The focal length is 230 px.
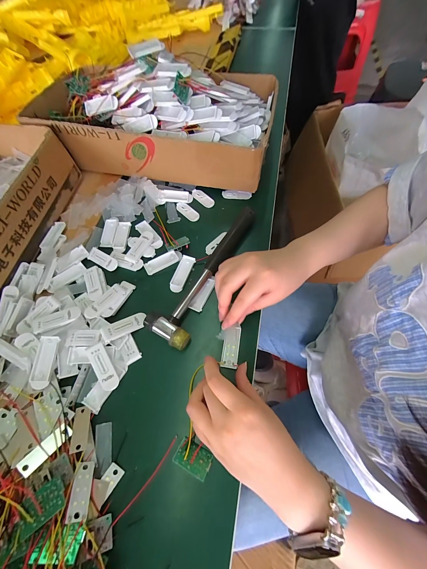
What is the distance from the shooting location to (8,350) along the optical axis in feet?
0.88

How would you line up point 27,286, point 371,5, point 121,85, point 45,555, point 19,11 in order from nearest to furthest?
point 45,555 < point 27,286 < point 121,85 < point 19,11 < point 371,5

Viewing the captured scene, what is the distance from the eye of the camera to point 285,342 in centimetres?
46.1

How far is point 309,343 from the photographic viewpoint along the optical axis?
1.471ft

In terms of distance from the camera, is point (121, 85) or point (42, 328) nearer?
point (42, 328)

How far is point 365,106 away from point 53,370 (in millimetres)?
1177

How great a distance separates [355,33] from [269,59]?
118.2 cm

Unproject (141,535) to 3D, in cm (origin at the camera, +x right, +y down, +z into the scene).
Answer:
(-6.7, 23.5, 21.5)

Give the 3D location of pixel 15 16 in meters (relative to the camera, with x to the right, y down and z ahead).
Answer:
(-0.561, -0.759, 0.651)

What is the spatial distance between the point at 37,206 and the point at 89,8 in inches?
30.98

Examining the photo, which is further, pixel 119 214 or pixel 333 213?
pixel 333 213

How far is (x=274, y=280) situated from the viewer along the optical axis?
0.25 meters

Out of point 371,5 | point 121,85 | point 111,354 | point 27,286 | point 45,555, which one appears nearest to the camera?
point 45,555

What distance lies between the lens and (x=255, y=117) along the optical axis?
0.37 metres

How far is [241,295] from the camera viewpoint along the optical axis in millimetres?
255

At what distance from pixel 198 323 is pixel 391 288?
0.22 meters

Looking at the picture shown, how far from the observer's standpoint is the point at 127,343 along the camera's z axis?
290 millimetres

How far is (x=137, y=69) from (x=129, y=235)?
0.24 m

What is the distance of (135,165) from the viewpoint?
0.39 m

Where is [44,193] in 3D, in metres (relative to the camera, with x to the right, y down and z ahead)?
(-0.254, -0.138, 0.347)

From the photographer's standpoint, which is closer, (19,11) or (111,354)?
(111,354)

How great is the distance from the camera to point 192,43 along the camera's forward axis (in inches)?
26.45

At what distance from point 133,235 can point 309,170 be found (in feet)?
3.65
